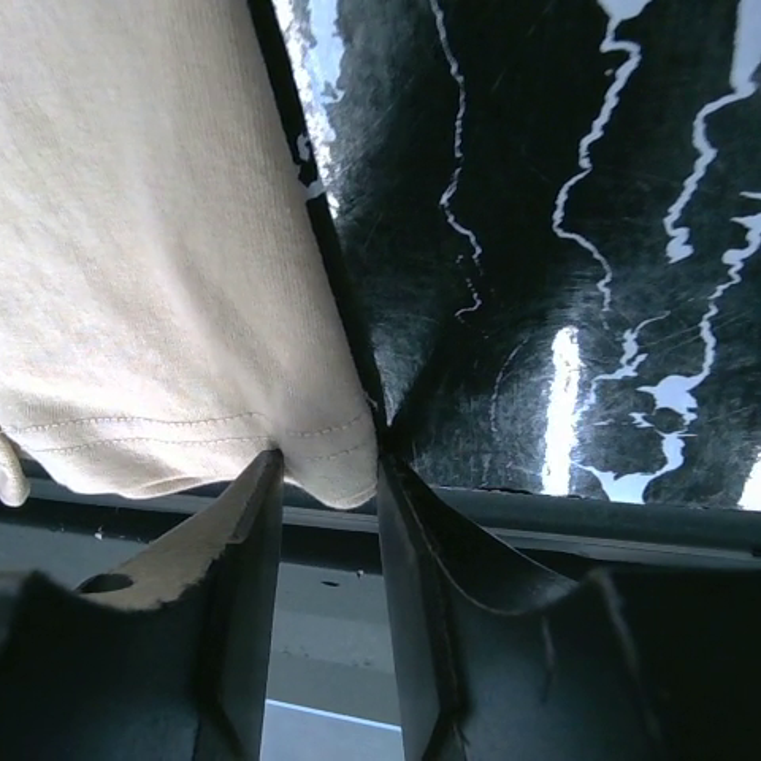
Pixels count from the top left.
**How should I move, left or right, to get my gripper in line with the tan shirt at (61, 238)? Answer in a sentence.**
The lateral correction needed for the tan shirt at (61, 238) is to the left.

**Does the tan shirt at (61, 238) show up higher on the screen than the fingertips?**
Yes.

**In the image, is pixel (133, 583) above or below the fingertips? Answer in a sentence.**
Pixel (133, 583) appears below the fingertips in the image.

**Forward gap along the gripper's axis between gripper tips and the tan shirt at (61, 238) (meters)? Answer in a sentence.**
Along the gripper's pointing direction, the tan shirt at (61, 238) lies ahead of the fingertips by 0.019 meters.

